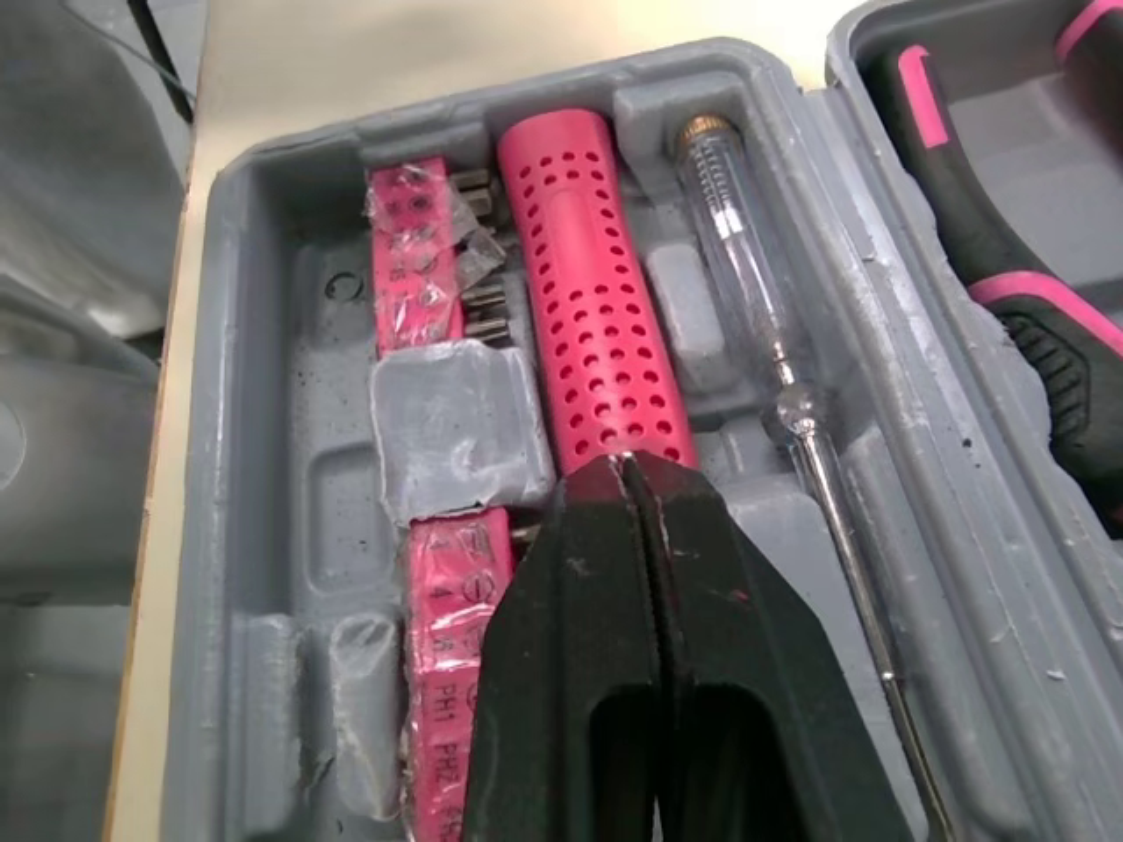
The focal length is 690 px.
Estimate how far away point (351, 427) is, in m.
0.127
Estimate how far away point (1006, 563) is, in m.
0.088
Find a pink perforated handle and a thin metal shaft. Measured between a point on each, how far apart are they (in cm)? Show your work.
Pink perforated handle: pixel (615, 395), depth ≈ 11.3 cm
Thin metal shaft: pixel (746, 258), depth ≈ 12.2 cm
Gap across the image ≈ 3.5 cm
Depth gap = 12.2 − 11.3 = 0.9 cm
Straight-line distance = √(gap across the image² + depth gap²) = √(3.5² + 0.9²) = 3.6 cm
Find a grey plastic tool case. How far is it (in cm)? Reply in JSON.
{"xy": [995, 562], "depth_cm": 8.9}
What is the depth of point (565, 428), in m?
0.115
